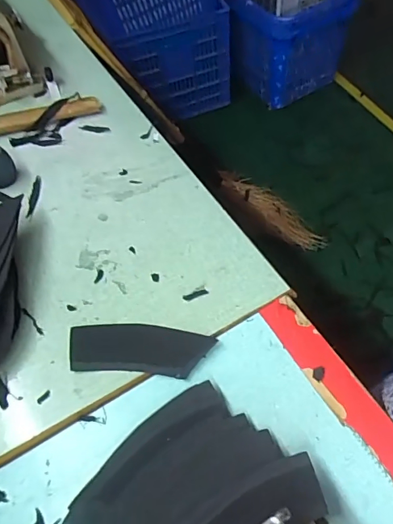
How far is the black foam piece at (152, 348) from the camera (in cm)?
48.8
